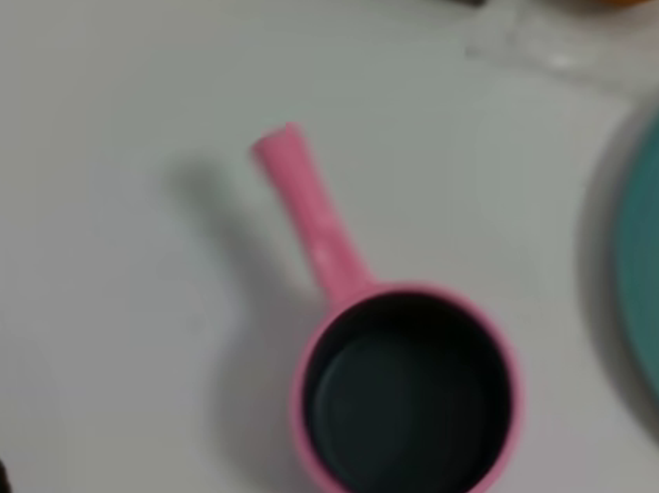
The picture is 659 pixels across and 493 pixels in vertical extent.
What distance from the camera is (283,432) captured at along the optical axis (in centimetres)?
41.1

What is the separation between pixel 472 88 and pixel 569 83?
47 millimetres

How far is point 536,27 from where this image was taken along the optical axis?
1.510ft

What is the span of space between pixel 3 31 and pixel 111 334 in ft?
0.539

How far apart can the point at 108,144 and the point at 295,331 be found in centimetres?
12.8

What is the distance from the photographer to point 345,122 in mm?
453

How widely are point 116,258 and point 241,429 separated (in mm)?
97

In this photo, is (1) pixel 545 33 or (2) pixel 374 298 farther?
(1) pixel 545 33

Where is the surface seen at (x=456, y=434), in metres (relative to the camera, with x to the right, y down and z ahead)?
(0.053, 0.078, 0.394)

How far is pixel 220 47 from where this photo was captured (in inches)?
18.42

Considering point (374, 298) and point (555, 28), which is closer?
point (374, 298)

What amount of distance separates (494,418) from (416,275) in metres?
0.080

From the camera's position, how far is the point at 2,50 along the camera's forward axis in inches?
18.56

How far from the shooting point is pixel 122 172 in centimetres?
45.0

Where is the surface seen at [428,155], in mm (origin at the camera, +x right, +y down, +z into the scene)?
(47, -43, 446)

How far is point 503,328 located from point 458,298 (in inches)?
2.51

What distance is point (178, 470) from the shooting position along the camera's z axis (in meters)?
0.408

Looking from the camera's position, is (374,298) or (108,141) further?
(108,141)

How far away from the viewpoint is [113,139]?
0.456 m

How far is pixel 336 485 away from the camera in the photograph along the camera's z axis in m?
0.357

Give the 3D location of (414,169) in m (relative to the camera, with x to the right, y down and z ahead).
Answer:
(0.040, -0.036, 0.444)
